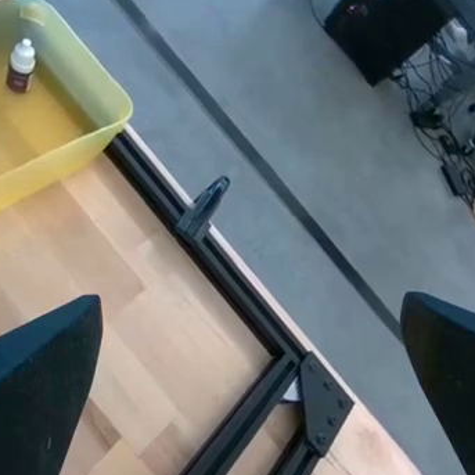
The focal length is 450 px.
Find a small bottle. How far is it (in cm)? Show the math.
Pixel: (21, 68)
Edges: (17, 92), (27, 38)
Size in pixels = √((27 − 17)² + (92 − 38)²) = 55 px
Real size ≈ 4.5 cm
Depth = focal length × real size / size in pixels = 450 × 4.5 / 55 = 36.8 cm
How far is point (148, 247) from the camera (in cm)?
37.5
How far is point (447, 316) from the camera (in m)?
0.090
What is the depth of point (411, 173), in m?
2.246
